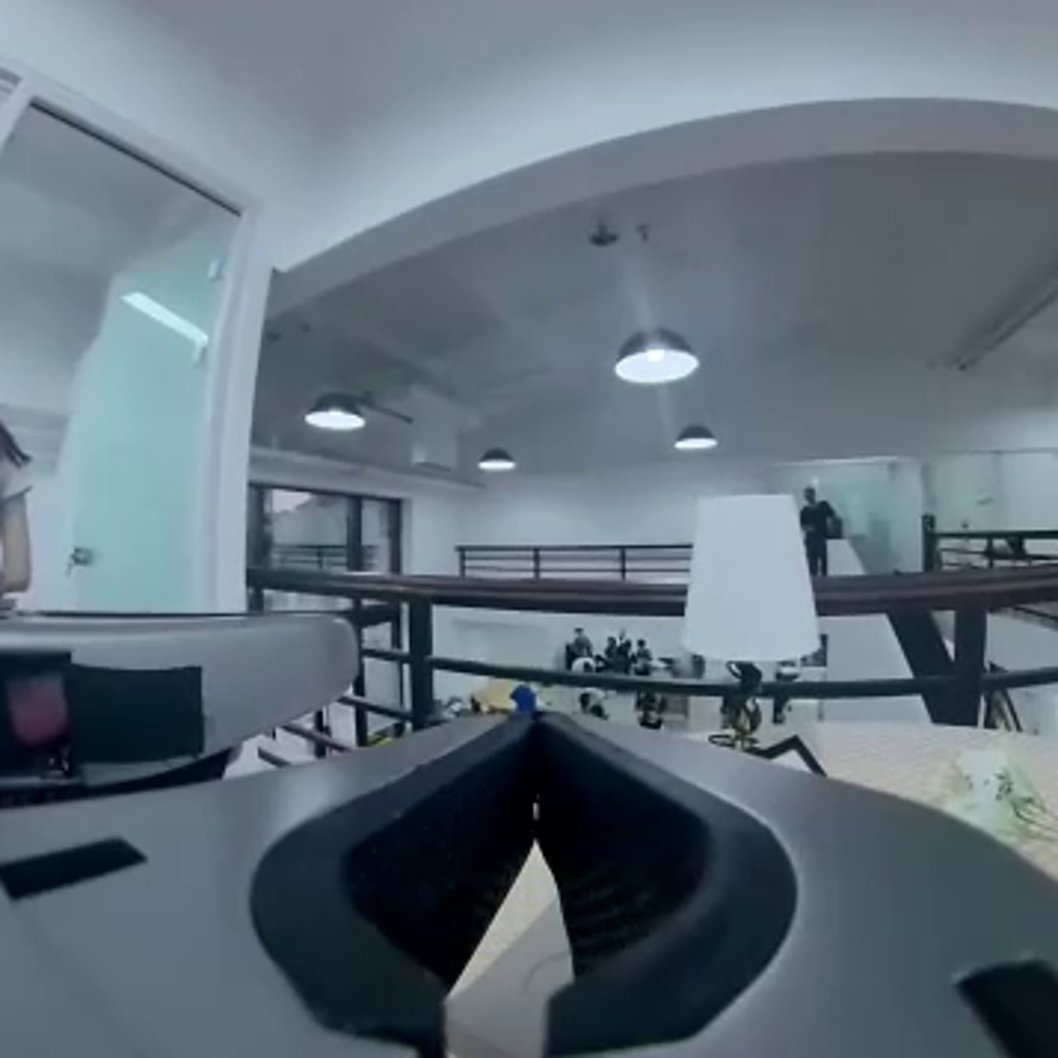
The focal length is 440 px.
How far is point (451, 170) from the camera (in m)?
1.19
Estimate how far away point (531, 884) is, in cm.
33.6
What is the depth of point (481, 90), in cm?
121.7
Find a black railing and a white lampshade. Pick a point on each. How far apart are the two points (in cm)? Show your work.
Black railing: pixel (843, 597), depth ~ 76.4 cm
White lampshade: pixel (751, 591), depth ~ 42.3 cm
Difference across the image ~ 38.6 cm
Depth difference = 76.4 - 42.3 = 34.1 cm
Distance = sqrt(difference across the image**2 + depth difference**2) = sqrt(38.6**2 + 34.1**2) = 51.5 cm
